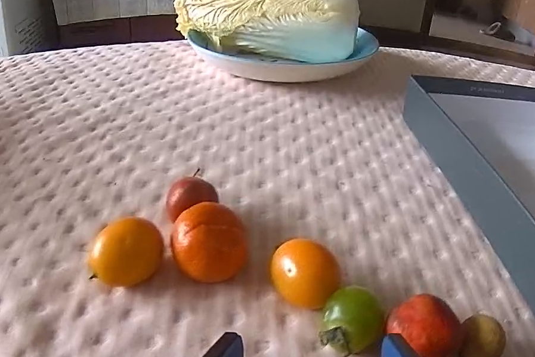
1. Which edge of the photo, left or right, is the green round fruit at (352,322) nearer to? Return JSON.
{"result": "right"}
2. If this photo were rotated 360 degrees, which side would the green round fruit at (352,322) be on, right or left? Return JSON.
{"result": "right"}
